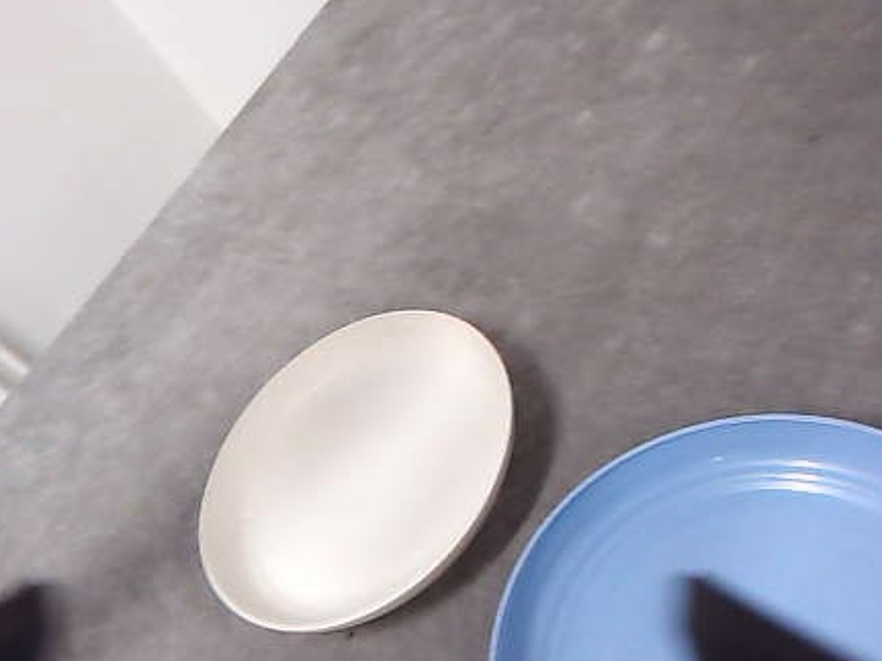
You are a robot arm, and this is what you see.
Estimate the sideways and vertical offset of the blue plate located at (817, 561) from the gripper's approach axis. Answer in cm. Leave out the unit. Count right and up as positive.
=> 17.0, -11.7
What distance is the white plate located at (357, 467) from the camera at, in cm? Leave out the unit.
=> 51.5
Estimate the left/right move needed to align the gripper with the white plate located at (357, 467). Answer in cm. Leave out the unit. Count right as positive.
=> -0.5
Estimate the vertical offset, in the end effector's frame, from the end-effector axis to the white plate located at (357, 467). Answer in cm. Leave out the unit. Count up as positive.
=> -15.8
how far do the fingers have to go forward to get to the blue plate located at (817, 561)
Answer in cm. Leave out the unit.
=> 19.8
